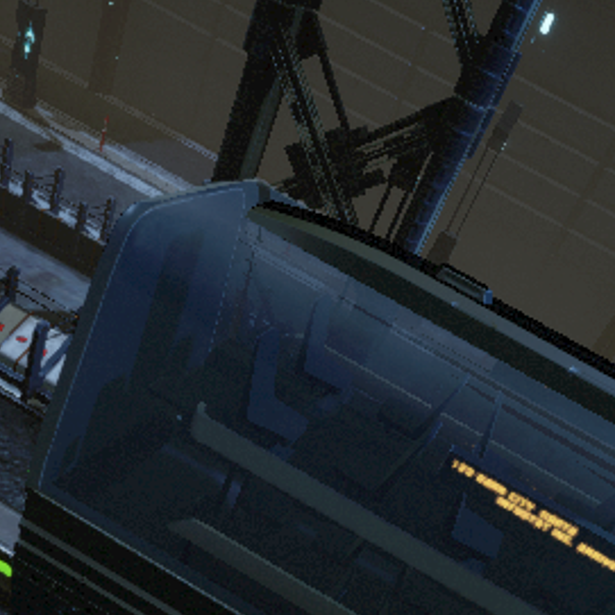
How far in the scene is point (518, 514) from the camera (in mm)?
4955

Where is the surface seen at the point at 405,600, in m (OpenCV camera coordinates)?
(1.05, 3.17, 7.34)

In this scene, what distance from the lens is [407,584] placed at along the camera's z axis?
7.55 metres

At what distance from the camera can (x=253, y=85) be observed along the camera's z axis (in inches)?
383

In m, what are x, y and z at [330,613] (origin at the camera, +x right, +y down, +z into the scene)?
(0.19, 2.64, 5.88)

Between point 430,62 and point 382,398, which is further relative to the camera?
point 430,62

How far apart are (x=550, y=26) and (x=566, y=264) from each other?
6254 mm

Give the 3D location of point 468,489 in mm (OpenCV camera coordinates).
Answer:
(1182, 1336, 5063)

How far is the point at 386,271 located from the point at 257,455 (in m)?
1.79

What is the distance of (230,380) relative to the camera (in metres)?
7.41

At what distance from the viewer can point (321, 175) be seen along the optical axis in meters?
9.83

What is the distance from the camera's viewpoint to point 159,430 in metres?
8.86

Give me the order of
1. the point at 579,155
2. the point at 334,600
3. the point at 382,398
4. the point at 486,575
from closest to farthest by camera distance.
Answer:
the point at 486,575 < the point at 334,600 < the point at 382,398 < the point at 579,155

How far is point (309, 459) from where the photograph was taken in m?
6.39

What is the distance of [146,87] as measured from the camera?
25559mm

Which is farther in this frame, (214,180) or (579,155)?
(579,155)

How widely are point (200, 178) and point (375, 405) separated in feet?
37.7

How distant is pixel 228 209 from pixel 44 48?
867 inches

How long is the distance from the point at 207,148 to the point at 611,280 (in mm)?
13306

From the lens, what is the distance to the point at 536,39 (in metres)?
20.5

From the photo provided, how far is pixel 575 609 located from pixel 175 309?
15.0 ft

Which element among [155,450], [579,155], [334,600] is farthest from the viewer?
[579,155]

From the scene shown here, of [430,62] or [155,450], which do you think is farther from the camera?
[430,62]
